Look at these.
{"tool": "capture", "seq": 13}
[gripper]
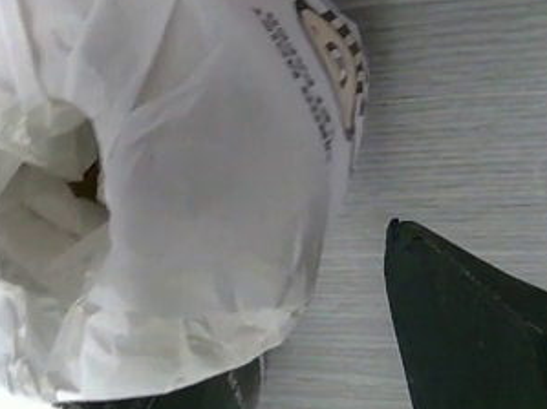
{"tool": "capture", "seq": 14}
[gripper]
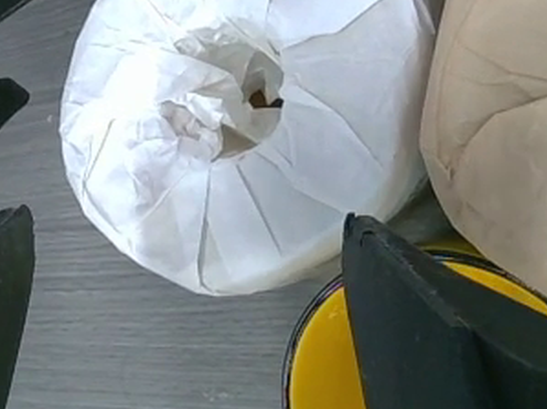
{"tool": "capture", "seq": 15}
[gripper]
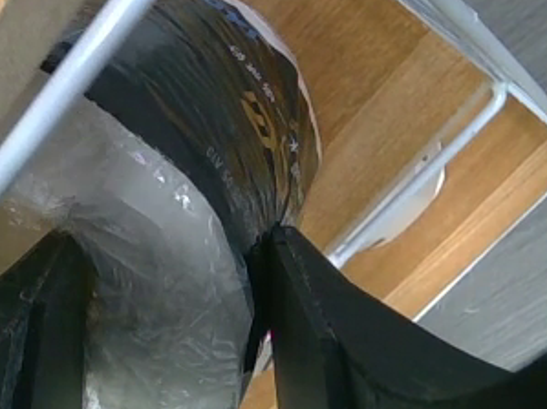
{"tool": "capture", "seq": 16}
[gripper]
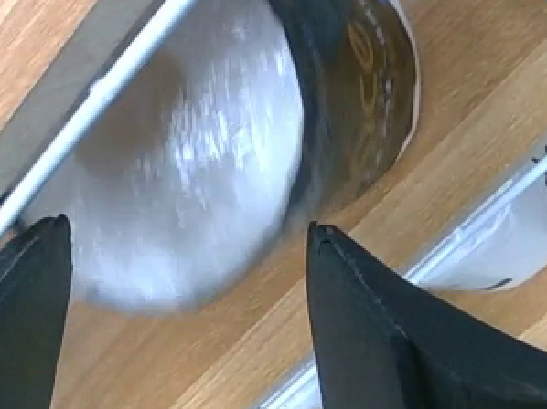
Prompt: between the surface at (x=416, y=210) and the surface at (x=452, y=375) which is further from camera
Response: surface at (x=416, y=210)

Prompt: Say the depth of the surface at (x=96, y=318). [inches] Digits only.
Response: 13.0

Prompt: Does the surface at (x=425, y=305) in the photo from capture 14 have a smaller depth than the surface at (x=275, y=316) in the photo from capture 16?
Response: yes

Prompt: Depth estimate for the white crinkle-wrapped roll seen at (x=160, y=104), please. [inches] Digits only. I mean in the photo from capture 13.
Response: 5.0

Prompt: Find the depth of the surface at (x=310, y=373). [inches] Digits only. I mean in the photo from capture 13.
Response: 10.6

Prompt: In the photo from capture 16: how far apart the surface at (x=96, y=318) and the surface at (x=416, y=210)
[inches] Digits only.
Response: 6.5

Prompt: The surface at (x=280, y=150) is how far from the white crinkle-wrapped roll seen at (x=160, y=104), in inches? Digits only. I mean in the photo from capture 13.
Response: 0.9

